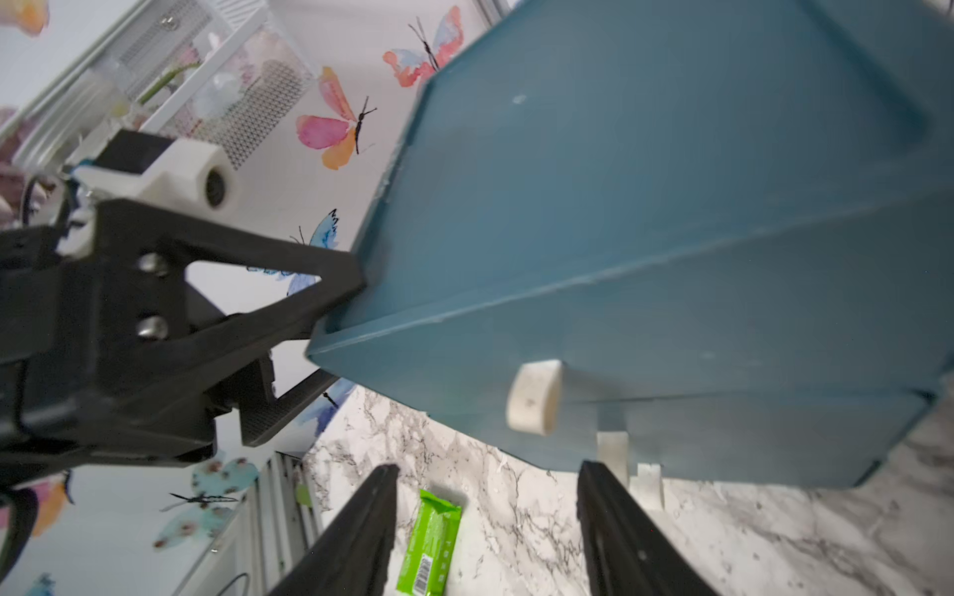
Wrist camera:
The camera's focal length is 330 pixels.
Question: In gripper-forward terms, how far away is the green packet at [422, 553] from the tips?
Answer: 105 mm.

Question: How do I reposition the tool tip sideways and up or down so it's aimed at the green packet at [422, 553]?
Answer: 51 mm left / 231 mm down.

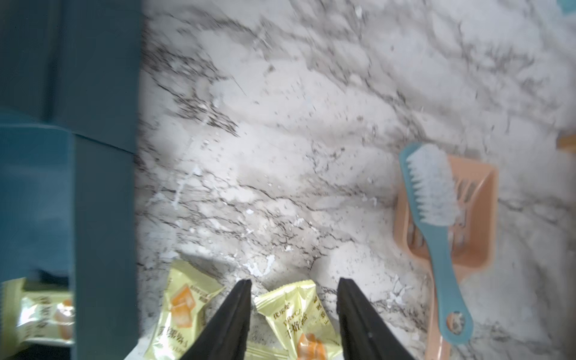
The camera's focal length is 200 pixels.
Question: In gripper-forward terms, how far away is the green packet at [291, 306] from the tips?
Answer: 39 mm.

Question: How do I reposition the tool tip sideways and up or down so it's aimed at the green packet at [291, 306]?
Answer: 1 mm right / 70 mm down.

